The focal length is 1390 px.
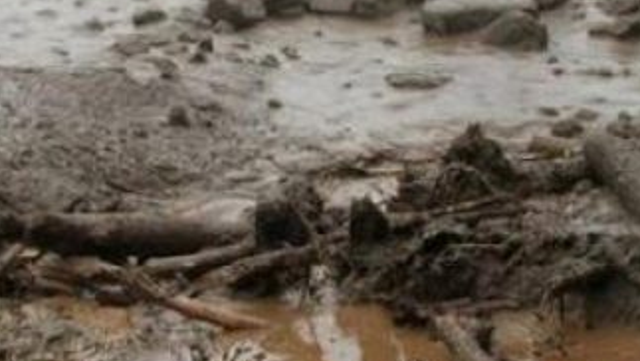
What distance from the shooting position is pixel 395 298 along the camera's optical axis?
6966 mm

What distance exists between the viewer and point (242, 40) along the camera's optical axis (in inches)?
676

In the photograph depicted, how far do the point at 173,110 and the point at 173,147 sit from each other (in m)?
1.00

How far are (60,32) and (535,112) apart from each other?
7.05 metres

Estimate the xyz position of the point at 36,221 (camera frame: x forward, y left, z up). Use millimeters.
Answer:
(7783, 1599, -230)

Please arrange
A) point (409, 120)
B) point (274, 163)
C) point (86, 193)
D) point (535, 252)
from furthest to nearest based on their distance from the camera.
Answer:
point (409, 120) → point (274, 163) → point (86, 193) → point (535, 252)

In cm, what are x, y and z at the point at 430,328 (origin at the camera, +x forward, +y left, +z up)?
(653, -51, -68)

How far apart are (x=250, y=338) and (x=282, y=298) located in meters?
0.66

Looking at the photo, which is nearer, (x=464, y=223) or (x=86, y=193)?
(x=464, y=223)

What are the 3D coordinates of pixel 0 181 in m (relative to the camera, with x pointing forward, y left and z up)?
(9.27, 2.15, -0.01)

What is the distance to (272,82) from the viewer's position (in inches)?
591

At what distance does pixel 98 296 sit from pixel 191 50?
345 inches

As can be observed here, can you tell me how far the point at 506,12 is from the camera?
17373 millimetres

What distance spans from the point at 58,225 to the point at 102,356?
1641 mm

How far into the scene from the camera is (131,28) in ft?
59.1

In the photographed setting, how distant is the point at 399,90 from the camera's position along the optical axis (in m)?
14.6

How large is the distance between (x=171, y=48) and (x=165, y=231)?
815 cm

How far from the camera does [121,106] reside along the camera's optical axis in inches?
483

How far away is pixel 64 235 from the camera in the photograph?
7.81 meters

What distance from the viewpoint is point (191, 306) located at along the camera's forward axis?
6880 millimetres

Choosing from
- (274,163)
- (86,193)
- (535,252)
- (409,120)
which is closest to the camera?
(535,252)

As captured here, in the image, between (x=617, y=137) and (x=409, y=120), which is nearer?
(x=617, y=137)

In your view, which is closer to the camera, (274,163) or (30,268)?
(30,268)
